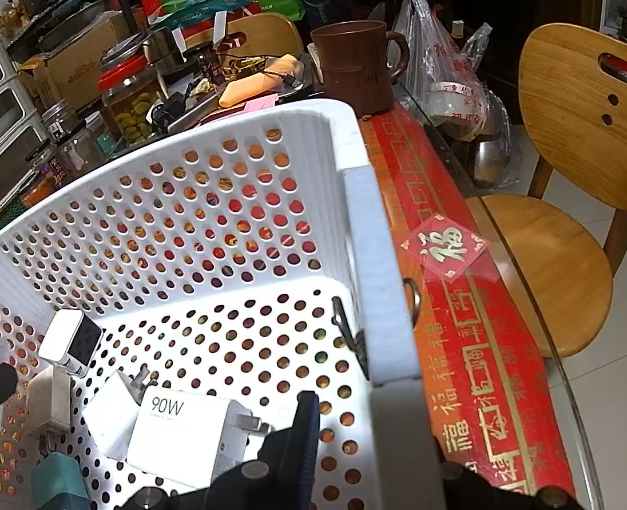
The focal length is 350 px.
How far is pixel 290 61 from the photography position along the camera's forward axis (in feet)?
1.619

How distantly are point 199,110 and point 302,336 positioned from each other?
39.7 centimetres

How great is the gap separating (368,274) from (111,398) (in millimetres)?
192

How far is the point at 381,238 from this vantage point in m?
0.088

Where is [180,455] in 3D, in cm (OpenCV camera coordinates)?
(-6.9, 9.5, 14.4)

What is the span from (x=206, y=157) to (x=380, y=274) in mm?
136

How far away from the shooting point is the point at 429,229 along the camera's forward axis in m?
0.262

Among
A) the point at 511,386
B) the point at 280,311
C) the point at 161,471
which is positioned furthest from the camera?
the point at 280,311

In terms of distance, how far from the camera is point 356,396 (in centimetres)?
17.7

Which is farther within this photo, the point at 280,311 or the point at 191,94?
the point at 191,94

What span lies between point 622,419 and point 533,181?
75.0 centimetres

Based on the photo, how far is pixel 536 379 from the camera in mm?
167

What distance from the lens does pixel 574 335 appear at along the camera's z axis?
1.711 ft

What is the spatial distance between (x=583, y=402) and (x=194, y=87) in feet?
3.891

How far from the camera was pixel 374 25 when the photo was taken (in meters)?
0.368

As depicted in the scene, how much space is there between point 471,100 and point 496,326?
22.80 inches

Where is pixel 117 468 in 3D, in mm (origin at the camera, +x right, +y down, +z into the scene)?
(-134, 131, 172)

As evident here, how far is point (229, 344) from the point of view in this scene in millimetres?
217

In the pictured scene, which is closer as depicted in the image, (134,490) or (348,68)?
(134,490)

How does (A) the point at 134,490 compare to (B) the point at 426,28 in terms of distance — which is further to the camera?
(B) the point at 426,28

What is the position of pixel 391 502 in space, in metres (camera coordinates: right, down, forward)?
(0.013, 0.044, 0.050)

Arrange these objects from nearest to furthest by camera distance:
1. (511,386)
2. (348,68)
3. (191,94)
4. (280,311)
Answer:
(511,386), (280,311), (348,68), (191,94)

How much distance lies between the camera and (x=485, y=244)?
0.242 metres
